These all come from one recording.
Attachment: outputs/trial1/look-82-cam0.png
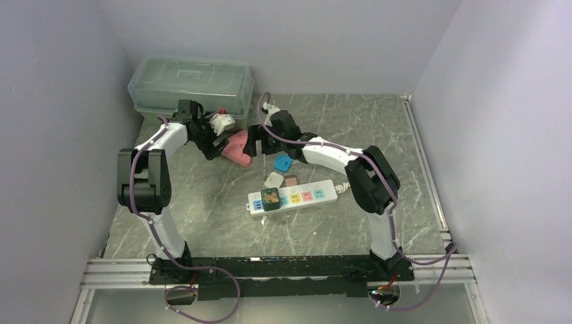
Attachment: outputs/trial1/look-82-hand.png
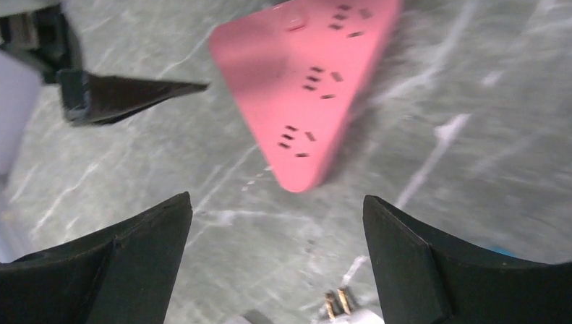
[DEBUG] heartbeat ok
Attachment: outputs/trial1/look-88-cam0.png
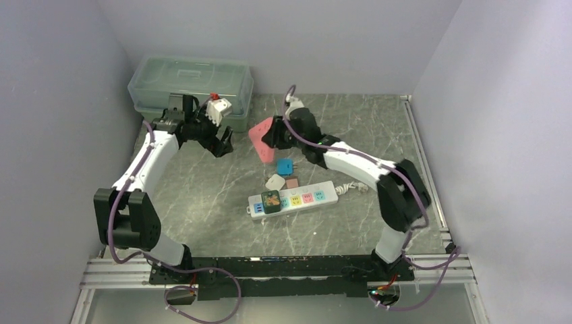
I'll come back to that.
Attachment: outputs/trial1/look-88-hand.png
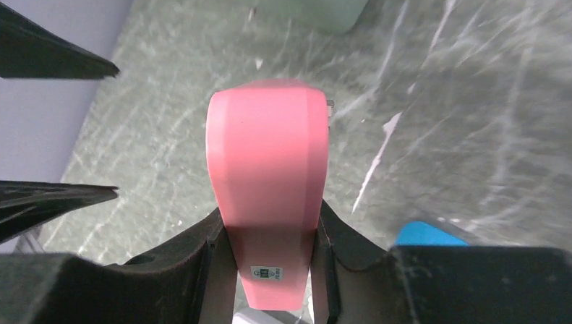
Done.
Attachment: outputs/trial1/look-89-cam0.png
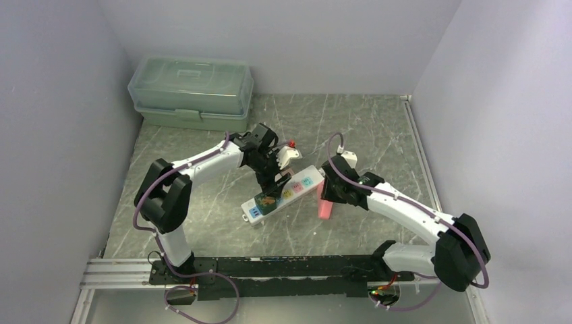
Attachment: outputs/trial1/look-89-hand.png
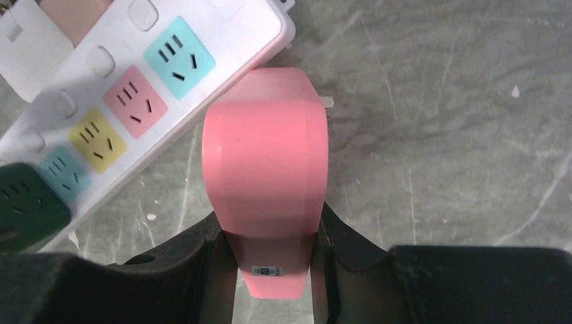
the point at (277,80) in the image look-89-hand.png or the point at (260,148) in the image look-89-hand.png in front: point at (260,148) in the image look-89-hand.png
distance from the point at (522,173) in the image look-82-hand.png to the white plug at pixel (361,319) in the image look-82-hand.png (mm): 134
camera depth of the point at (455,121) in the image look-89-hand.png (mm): 187
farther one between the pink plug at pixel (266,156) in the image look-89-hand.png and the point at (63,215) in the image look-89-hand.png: point at (63,215) in the image look-89-hand.png
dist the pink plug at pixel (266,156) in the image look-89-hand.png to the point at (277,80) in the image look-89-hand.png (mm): 45
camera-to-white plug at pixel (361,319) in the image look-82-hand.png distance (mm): 206
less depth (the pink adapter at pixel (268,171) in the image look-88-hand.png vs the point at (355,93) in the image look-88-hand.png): pink adapter at pixel (268,171) in the image look-88-hand.png
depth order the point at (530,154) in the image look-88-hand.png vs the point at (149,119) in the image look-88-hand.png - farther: point at (149,119) in the image look-88-hand.png
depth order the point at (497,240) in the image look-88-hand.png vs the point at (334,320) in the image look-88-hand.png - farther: point at (497,240) in the image look-88-hand.png
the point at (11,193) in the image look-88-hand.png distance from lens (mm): 156
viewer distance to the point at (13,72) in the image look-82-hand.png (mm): 454
